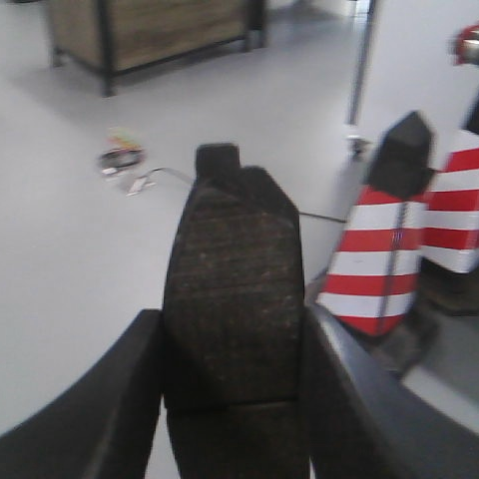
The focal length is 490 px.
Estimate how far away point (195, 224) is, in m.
0.122
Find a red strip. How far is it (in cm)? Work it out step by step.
Pixel: (337, 283)
Endpoints: (324, 285), (415, 284)
Size in pixels = sqrt((415 - 324)^2 + (285 - 284)^2) = 91 px
Real size: about 23.9 cm
Depth = focal length * real size / size in pixels = 490 * 23.9 / 91 = 128.7 cm
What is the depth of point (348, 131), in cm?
222.5
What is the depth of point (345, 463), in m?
0.083
